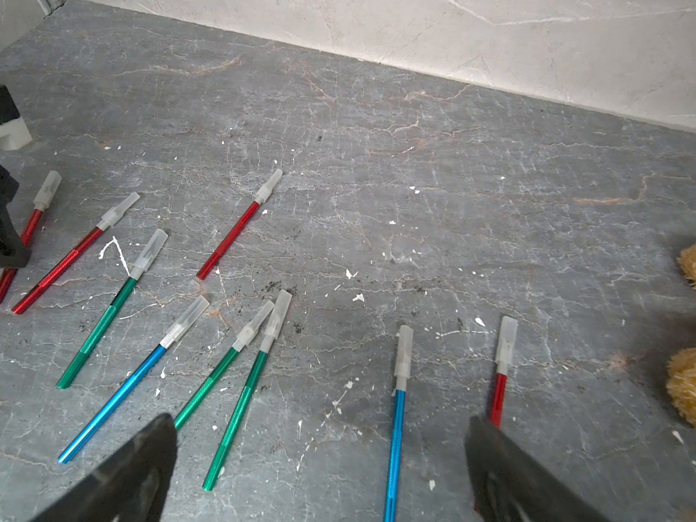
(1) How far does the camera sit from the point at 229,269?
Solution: 277 millimeters
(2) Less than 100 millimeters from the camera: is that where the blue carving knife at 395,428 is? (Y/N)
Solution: N
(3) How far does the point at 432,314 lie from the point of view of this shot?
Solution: 277 millimeters
